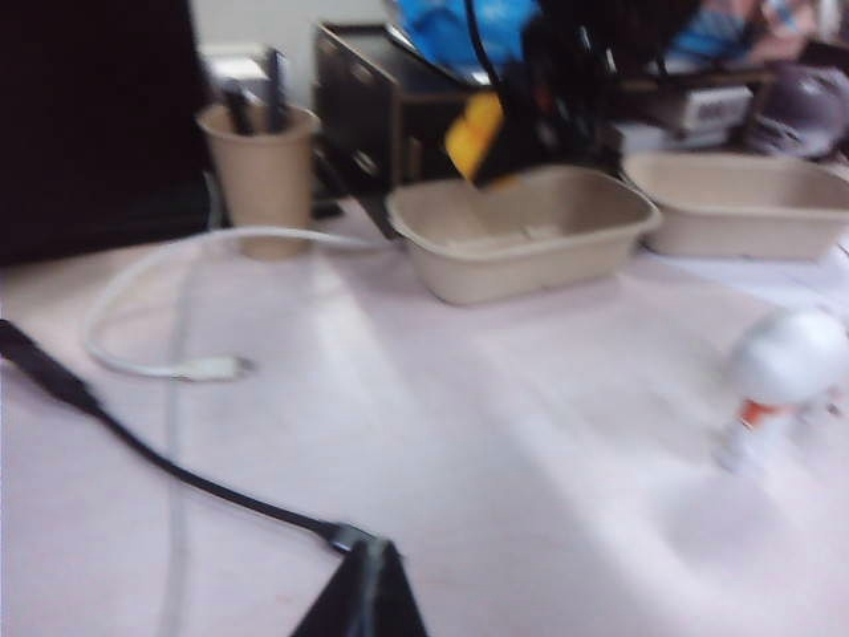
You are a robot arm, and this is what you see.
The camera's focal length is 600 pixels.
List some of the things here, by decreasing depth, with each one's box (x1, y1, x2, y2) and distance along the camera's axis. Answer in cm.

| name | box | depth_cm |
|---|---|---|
| white box | [643, 86, 752, 131] | 53.2 |
| beige rectangular container | [622, 153, 849, 259] | 53.1 |
| beige rectangular container | [387, 166, 661, 304] | 48.9 |
| blue plastic bag | [398, 0, 539, 69] | 42.7 |
| black pen | [267, 49, 289, 134] | 41.7 |
| black metal box | [314, 23, 472, 198] | 41.6 |
| brown paper cup | [196, 104, 318, 260] | 39.6 |
| black monitor | [0, 0, 207, 264] | 35.7 |
| black pen | [223, 80, 253, 135] | 35.1 |
| white cable | [82, 226, 387, 382] | 32.5 |

